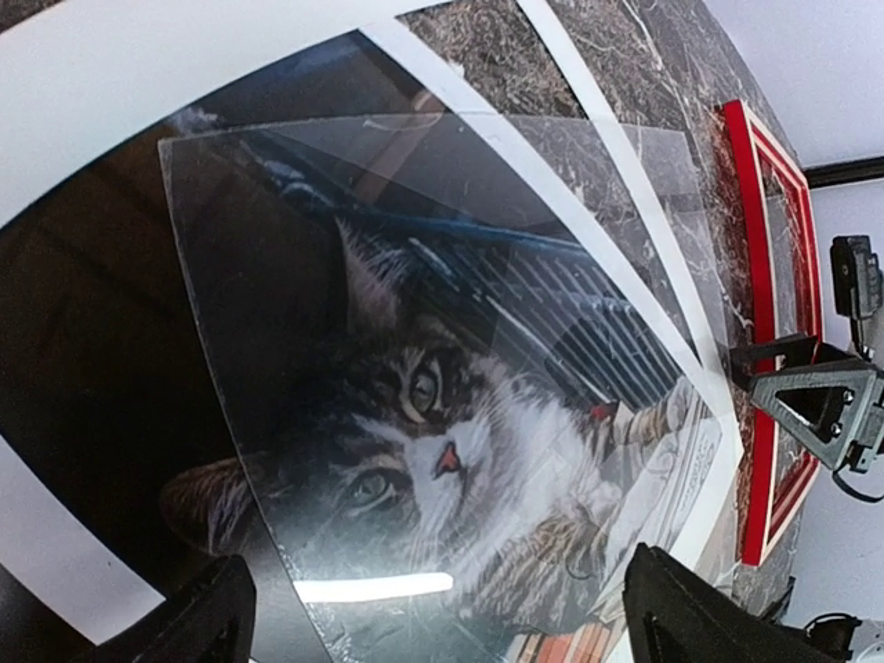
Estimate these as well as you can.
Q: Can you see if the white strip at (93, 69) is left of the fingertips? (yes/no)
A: yes
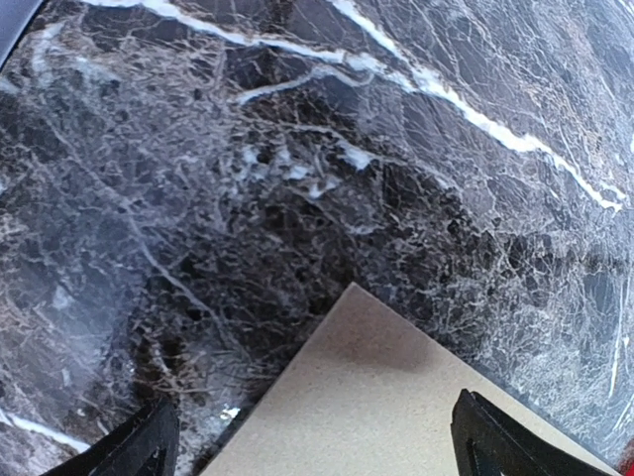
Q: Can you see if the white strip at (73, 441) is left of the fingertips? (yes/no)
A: yes
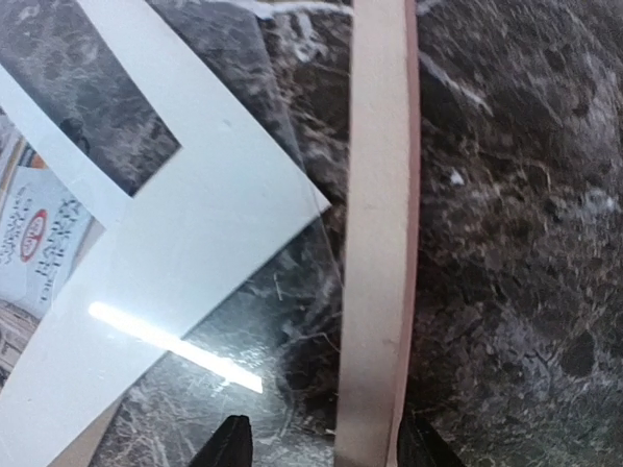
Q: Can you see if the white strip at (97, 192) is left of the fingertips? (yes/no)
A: yes
